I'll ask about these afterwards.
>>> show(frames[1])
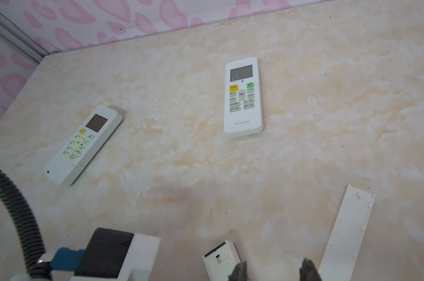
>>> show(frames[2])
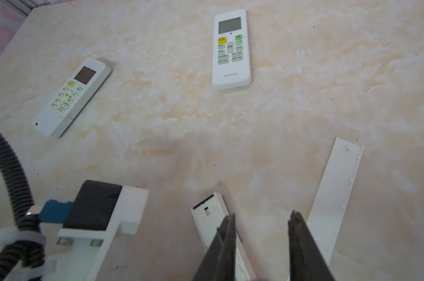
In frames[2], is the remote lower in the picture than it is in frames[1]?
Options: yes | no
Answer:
no
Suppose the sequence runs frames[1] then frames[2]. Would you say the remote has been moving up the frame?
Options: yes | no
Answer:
yes
